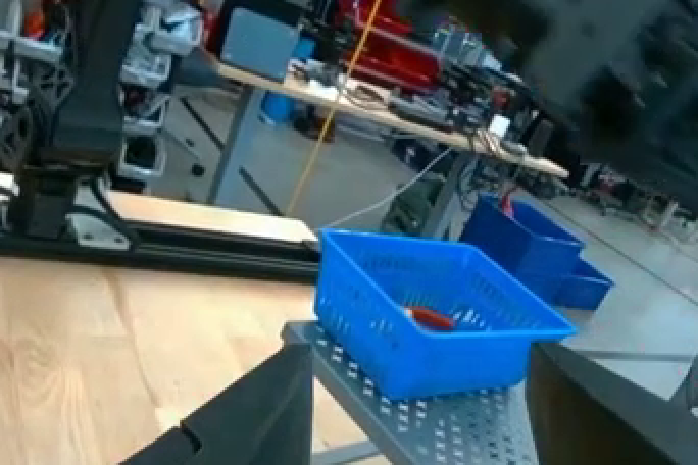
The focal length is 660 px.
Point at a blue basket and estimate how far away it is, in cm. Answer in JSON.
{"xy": [417, 364], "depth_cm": 37.0}
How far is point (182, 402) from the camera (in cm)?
52.5
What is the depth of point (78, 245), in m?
0.64
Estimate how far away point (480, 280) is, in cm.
50.6
